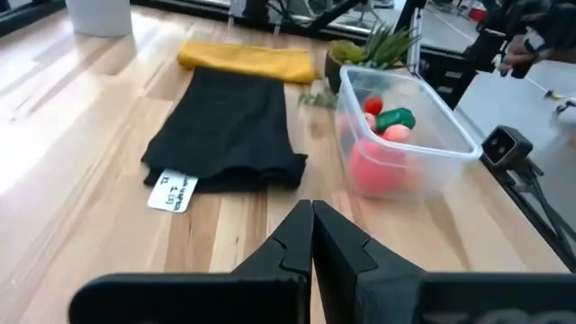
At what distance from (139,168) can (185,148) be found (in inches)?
2.03

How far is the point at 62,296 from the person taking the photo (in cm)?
18.9

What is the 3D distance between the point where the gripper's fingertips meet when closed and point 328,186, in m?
0.216

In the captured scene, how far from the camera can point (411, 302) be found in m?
0.038

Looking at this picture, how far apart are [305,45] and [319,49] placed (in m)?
0.033

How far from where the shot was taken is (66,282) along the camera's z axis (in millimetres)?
196

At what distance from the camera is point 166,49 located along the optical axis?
0.507 meters

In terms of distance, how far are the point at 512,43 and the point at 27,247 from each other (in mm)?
917

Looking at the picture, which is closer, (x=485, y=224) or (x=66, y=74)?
(x=485, y=224)

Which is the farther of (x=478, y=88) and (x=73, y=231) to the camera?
(x=478, y=88)

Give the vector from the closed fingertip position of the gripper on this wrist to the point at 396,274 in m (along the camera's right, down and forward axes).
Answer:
(0.011, 0.002, -0.053)

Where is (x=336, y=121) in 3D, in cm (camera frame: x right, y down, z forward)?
(6.3, -5.9, 39.5)

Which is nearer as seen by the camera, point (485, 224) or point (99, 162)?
point (99, 162)

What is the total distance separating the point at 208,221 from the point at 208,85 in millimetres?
238

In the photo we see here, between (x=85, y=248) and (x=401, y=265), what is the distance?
0.238 meters

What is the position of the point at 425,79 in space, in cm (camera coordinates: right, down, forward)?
(36.8, -23.1, 78.7)

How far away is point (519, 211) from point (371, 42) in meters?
0.313

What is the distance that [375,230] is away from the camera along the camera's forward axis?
0.934ft

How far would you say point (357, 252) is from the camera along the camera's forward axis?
0.067 metres

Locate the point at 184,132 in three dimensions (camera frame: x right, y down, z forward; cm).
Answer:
(-12.1, -3.7, 33.6)

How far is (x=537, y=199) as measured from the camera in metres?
0.374

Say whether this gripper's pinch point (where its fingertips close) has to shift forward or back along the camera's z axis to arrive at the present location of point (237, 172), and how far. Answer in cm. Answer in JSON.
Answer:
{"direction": "forward", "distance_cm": 18.0}

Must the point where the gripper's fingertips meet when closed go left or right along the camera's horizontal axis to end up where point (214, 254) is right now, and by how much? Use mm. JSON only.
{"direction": "left", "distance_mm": 70}

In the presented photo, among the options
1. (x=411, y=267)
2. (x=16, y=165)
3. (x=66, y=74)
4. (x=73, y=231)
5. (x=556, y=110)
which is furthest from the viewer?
(x=556, y=110)

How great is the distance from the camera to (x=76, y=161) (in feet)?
0.908

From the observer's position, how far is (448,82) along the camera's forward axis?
0.792 meters

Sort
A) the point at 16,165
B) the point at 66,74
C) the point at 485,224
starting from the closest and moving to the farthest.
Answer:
the point at 16,165 < the point at 485,224 < the point at 66,74
